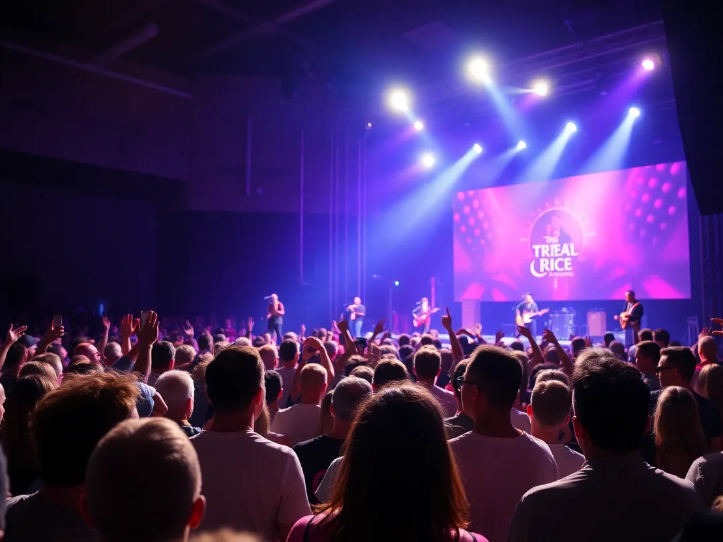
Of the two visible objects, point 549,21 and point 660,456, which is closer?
point 660,456

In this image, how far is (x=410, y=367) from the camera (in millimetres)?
5664

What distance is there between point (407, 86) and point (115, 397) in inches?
566

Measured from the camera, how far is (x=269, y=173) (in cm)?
1642

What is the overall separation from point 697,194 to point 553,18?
273 inches

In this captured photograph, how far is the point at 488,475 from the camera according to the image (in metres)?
2.19

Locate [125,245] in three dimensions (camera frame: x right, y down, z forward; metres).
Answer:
(-6.44, -0.69, 16.52)

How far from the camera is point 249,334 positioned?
10850mm

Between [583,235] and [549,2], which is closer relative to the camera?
[549,2]

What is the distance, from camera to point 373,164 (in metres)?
19.2

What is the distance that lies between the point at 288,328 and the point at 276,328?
3.44 meters

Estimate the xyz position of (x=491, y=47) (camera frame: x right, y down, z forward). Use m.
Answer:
(2.89, -4.99, 13.39)

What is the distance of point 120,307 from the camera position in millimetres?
16192

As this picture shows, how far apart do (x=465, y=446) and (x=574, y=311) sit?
14749 mm

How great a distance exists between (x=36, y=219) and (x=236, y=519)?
15.3m

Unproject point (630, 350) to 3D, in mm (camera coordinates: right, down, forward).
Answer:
(3054, 908, 6824)

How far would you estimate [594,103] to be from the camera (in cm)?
1482

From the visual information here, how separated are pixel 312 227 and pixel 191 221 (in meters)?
3.21

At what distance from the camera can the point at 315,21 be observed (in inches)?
503

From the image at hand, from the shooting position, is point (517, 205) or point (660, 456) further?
point (517, 205)

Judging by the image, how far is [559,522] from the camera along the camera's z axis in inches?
64.3

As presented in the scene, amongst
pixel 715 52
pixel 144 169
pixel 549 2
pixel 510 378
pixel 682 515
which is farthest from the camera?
pixel 144 169

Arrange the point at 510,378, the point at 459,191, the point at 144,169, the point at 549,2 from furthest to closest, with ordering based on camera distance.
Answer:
the point at 459,191 → the point at 144,169 → the point at 549,2 → the point at 510,378
